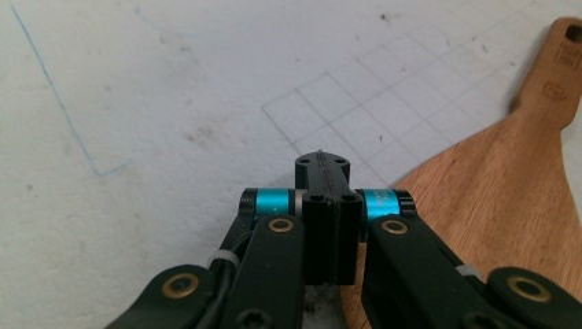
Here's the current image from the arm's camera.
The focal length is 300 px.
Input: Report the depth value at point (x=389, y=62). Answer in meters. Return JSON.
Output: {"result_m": 0.157}
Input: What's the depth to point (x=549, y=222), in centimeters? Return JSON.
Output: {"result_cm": 11.2}
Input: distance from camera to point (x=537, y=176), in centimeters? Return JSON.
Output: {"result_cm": 12.3}
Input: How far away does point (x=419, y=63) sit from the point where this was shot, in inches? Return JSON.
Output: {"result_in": 6.2}
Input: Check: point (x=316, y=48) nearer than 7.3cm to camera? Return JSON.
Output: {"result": false}
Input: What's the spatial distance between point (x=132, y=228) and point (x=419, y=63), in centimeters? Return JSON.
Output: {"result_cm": 15.5}
